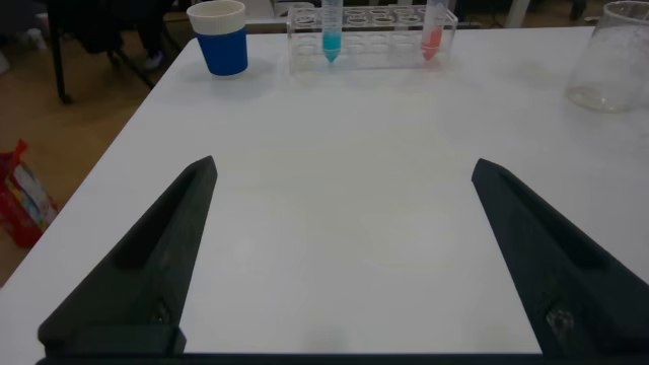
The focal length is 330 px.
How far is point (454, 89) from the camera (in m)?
0.45
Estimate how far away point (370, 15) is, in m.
0.50
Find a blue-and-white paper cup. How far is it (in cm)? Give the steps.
Pixel: (221, 40)
Edge pixels: (198, 39), (246, 37)
Size in the image = √((246 - 198)² + (39 - 37)²) = 48 px
True size ≈ 6.4 cm
Distance = focal length · true size / size in the image = 330 · 6.4 / 48 = 44.0 cm
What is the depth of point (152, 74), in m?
2.11
